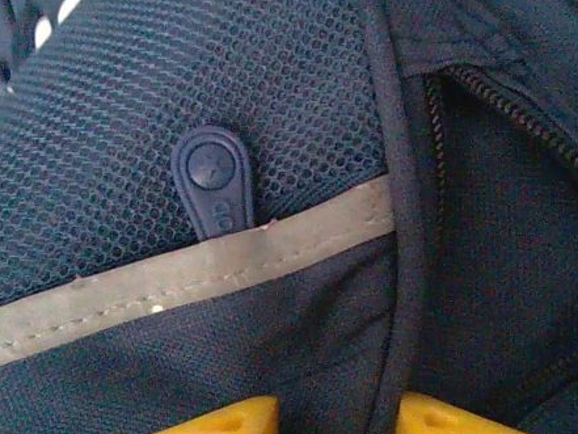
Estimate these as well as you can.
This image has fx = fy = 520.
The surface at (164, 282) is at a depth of 8.9 cm.
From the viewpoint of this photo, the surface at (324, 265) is 8.5 cm away.
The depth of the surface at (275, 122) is 8.6 cm.
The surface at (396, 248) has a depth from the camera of 8.5 cm.
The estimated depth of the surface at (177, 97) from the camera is 8.5 cm.
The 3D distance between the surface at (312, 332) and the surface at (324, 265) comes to 1.2 cm.
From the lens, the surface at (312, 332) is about 8.8 cm away.
